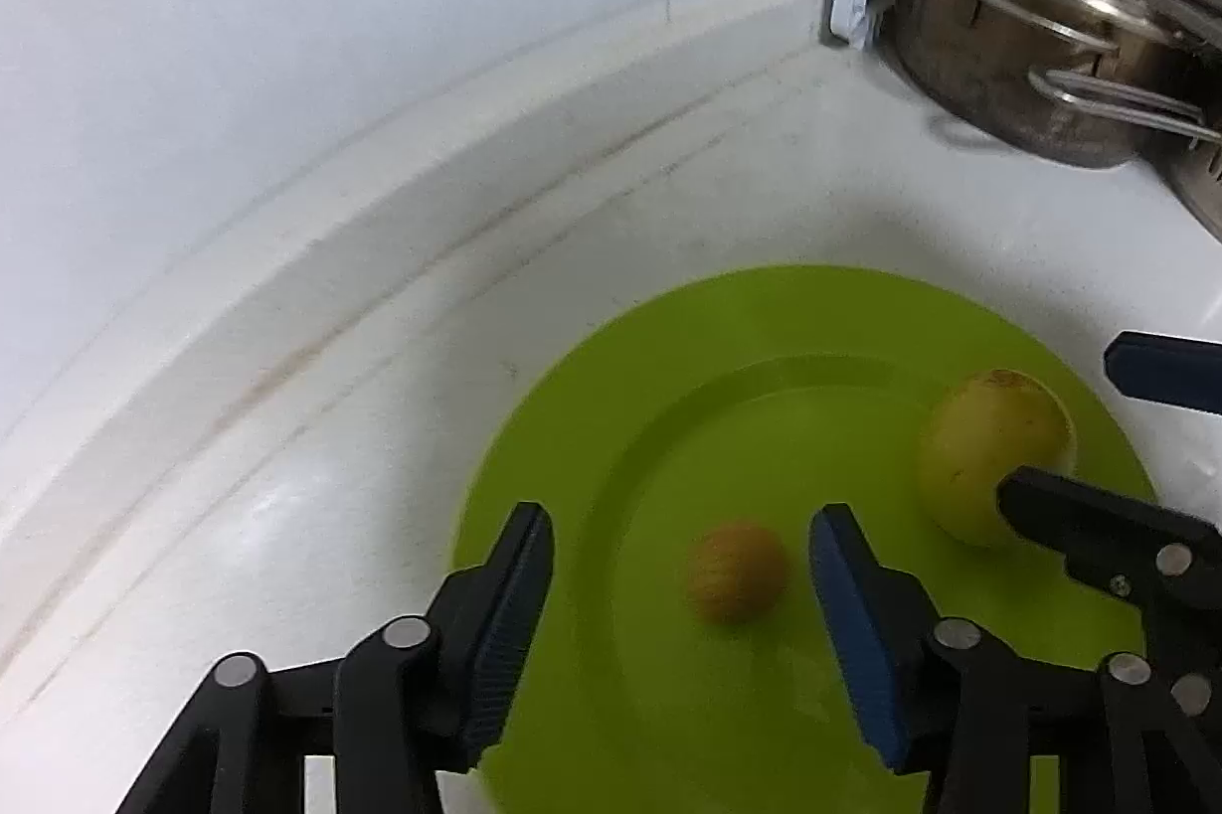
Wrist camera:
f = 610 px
Query: If the larger yellow fruit at (x=992, y=458) tows the small orange-brown fruit at (x=736, y=569) behind it, which way is the pair heading in the image, left or right?
Result: right
Query: In image coordinates where x increases rightward, what sign, negative or positive, does the horizontal displacement from the small orange-brown fruit at (x=736, y=569) to the larger yellow fruit at (x=992, y=458) have?
Result: positive
